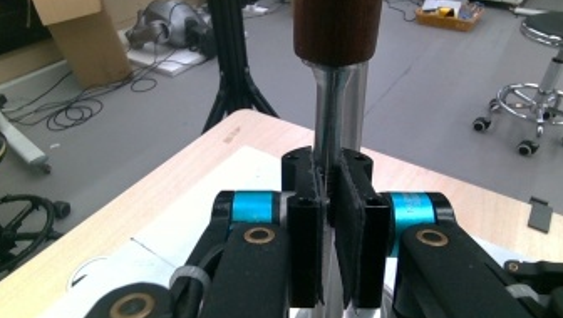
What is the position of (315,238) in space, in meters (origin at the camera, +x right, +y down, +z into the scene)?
(0.008, 0.017, 0.079)

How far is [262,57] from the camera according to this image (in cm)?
227.9

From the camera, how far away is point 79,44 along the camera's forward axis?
1858 millimetres

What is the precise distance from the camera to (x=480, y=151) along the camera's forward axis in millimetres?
1470

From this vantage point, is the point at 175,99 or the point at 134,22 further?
the point at 134,22

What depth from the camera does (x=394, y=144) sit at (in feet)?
5.024

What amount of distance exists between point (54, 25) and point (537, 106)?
2.206 m

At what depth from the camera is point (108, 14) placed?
1.841 metres

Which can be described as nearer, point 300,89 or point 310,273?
point 310,273

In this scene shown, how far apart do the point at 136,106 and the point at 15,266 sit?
991 mm

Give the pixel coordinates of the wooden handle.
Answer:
(339, 12)

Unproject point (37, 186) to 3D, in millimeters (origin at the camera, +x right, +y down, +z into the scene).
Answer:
(-948, 108, 1423)

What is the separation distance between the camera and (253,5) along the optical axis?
304.2cm

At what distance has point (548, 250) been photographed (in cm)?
37.9

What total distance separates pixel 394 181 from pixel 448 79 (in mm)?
1724

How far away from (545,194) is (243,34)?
3.964ft

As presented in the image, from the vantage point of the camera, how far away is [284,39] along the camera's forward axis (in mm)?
2484
